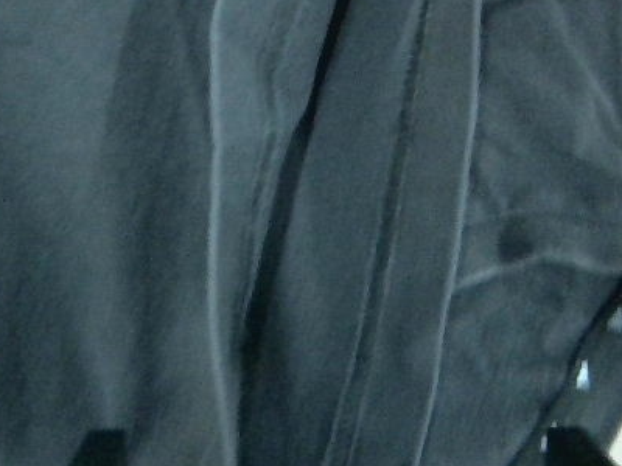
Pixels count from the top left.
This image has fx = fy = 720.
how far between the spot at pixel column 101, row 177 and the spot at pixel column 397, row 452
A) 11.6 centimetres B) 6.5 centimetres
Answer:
A
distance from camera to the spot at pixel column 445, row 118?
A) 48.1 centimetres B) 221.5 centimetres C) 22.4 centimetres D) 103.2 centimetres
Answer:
C
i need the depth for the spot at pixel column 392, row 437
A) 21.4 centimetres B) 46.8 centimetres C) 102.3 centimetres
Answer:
A
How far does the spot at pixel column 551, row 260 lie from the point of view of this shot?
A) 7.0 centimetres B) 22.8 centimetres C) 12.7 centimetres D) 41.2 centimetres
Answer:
B
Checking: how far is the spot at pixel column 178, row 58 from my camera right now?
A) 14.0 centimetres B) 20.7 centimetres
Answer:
B
